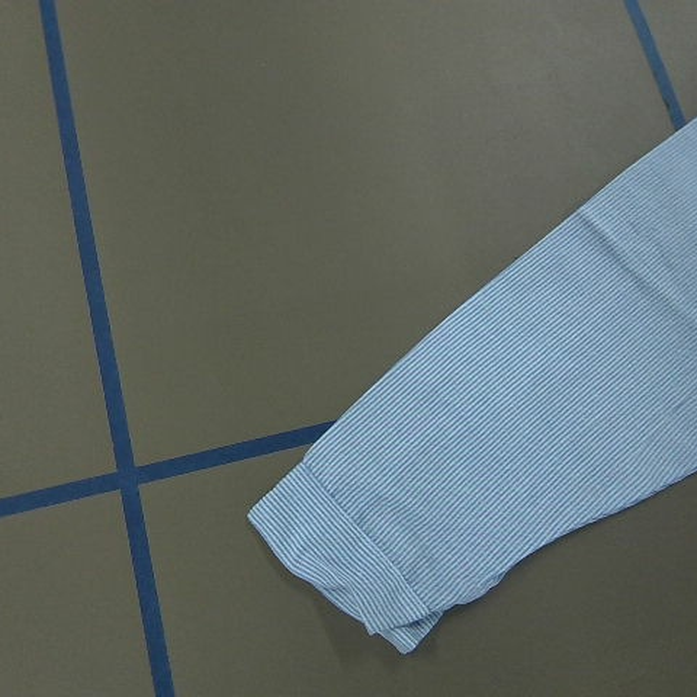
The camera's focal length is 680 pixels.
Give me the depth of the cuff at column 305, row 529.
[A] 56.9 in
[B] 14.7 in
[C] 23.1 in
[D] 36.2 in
[B]
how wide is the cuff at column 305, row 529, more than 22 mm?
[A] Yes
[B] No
[A]
